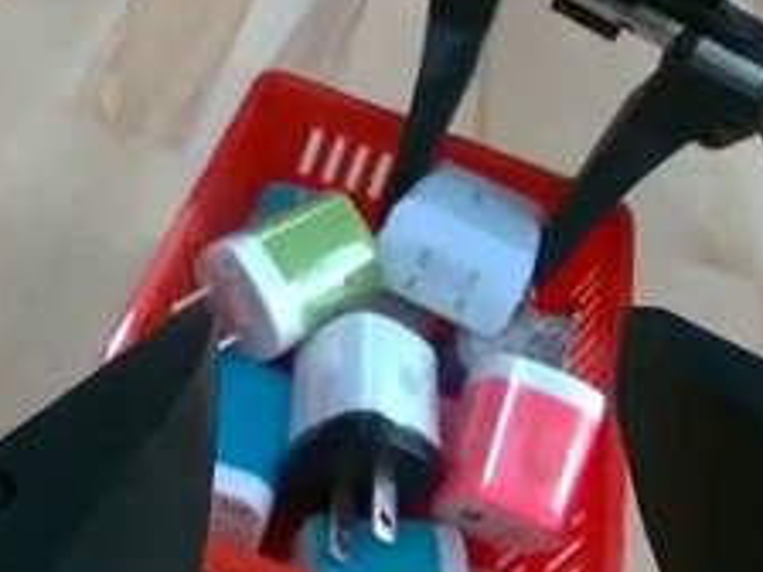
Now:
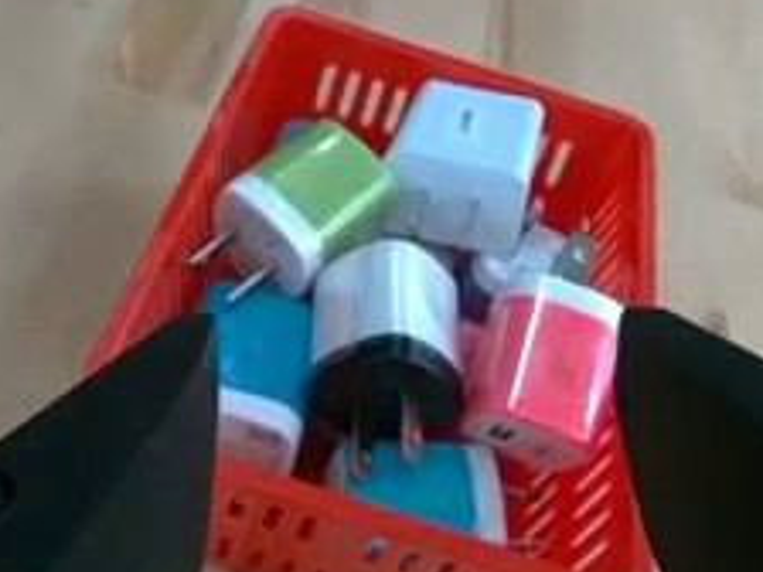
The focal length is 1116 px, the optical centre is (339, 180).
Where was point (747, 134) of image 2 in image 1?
[716, 199]
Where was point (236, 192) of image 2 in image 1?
[217, 252]
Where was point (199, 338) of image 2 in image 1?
on the gripper
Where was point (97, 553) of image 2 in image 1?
on the gripper
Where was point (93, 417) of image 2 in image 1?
on the gripper
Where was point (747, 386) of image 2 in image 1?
on the gripper
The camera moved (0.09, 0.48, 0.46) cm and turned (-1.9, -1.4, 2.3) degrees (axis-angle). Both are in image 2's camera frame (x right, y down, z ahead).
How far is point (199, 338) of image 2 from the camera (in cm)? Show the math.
Match in image 1: it moves with the camera, so can't triangulate
Depth ≈ 9.9 cm
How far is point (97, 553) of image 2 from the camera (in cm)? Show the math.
Match in image 1: it moves with the camera, so can't triangulate
Depth ≈ 6.9 cm
